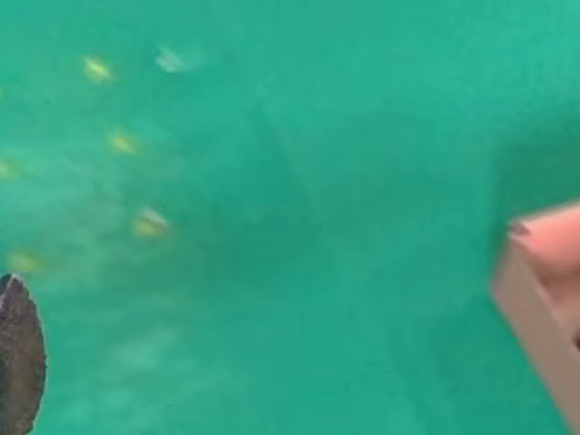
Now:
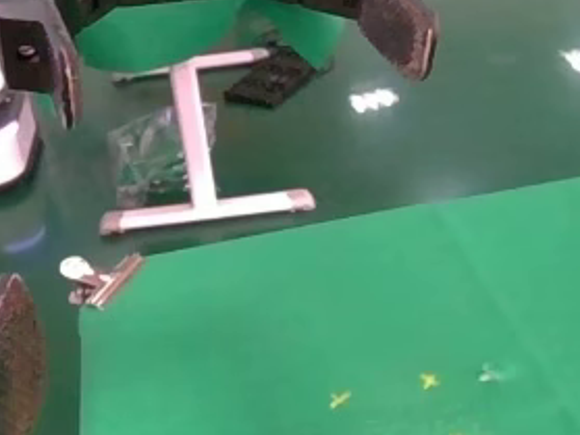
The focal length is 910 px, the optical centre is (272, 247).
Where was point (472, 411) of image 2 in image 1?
[147, 107]
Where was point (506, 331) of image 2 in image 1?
[201, 9]
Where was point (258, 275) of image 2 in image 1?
out of view
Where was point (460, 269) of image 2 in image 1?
out of view
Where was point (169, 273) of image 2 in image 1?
out of view
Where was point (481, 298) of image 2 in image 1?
out of view
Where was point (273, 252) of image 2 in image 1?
out of view
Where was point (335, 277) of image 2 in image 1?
out of view
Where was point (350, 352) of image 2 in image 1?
out of view
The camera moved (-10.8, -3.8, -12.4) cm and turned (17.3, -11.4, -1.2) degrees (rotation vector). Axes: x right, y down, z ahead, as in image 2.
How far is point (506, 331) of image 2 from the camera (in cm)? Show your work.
In image 1: (201, 9)
Lens distortion: small
Corrected for the turn = (201, 9) rotated by (-17.3, 11.4, 1.2) degrees = (386, 290)
Parallax in x = 386 - 506 = -120 px
Pixels from centre = 386 - 272 = 114 px
Depth = (focal length × move right - pixels from centre × move ahead) / parallax = (910 × (-10.8) - 114 × (-12.4)) / (-120) = (-9828 - (-1413.6)) / (-120) = -8414.4 / (-120) = 70.1 cm
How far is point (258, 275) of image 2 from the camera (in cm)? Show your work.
In image 1: out of view, so can't triangulate
Estimated depth ≈ 78.1 cm
